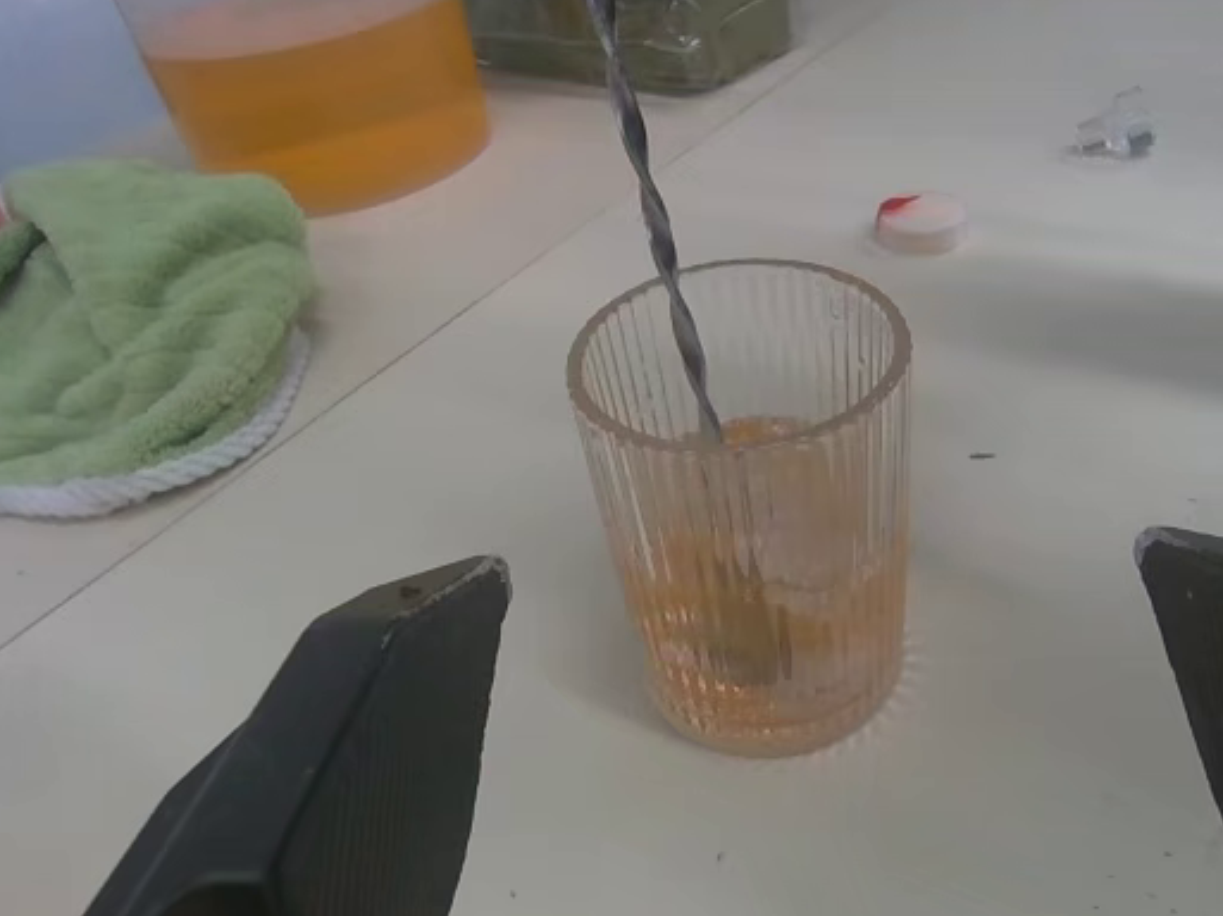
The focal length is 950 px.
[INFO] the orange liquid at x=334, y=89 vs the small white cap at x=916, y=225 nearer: The small white cap.
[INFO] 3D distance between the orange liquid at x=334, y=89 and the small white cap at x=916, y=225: 28.4 centimetres.
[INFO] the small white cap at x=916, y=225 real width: 3.7 centimetres.
